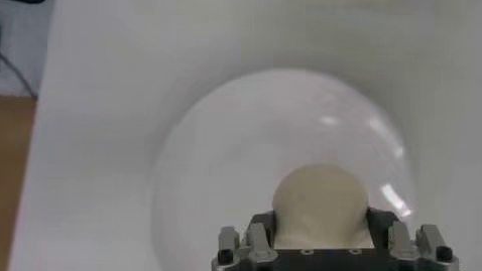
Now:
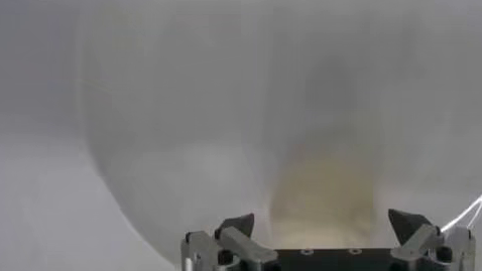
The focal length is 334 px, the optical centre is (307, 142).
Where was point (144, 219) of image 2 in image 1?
out of view
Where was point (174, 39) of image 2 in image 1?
[207, 168]
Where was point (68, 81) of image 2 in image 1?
[138, 186]
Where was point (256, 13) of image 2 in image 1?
[257, 156]
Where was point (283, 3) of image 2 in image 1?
[274, 152]
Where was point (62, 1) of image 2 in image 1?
[143, 139]
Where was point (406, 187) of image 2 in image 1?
hidden
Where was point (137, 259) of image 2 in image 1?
out of view
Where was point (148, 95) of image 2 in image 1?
[186, 200]
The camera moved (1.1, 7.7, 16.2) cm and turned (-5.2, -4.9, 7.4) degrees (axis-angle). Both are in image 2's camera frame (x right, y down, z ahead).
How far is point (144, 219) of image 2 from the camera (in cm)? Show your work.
In image 1: out of view, so can't triangulate
Depth by eye ≈ 22.9 cm
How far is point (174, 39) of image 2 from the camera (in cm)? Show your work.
In image 1: (207, 168)
Lens distortion: small
With the camera's turn undone = (207, 168) rotated by (5.2, 4.9, -7.4) degrees = (240, 148)
Shift in y = 148 − 39 = 109 px
Pixels from centre = 148 − 142 = 6 px
Depth = (focal length × move down − pixels from centre × move ahead) ÷ shift = (334 × 7.7 − 6 × 16.2) ÷ 109 = (2571.8 − 97.2) ÷ 109 = 2474.6 ÷ 109 = 22.7 cm
